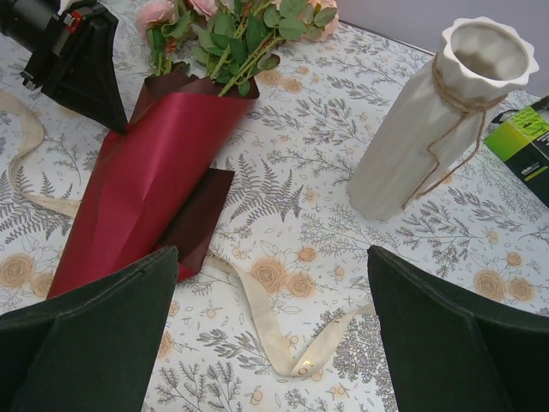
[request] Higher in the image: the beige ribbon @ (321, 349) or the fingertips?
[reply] the fingertips
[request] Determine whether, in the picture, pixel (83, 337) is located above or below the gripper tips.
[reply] below
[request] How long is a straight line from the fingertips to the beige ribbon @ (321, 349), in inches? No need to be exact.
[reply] 10
